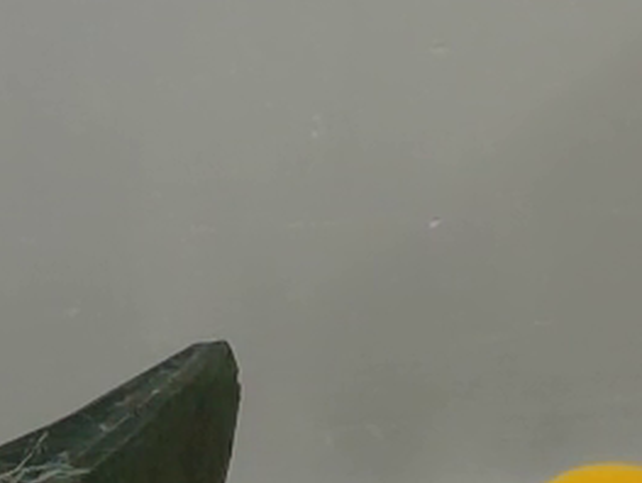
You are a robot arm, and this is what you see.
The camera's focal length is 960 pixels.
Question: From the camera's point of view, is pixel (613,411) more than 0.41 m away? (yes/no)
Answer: Yes

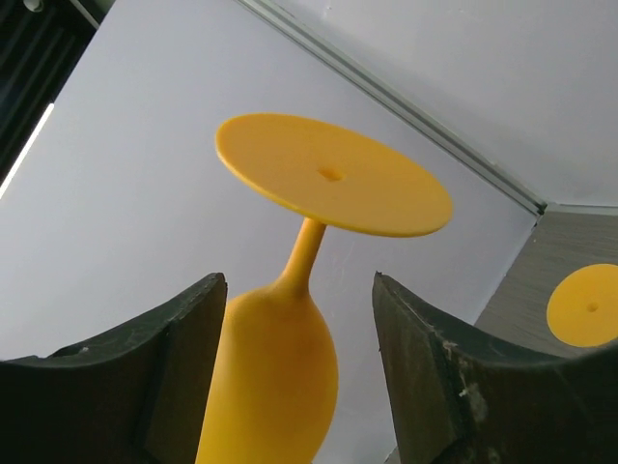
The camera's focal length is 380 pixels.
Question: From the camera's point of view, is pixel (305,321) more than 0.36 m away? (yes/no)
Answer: No

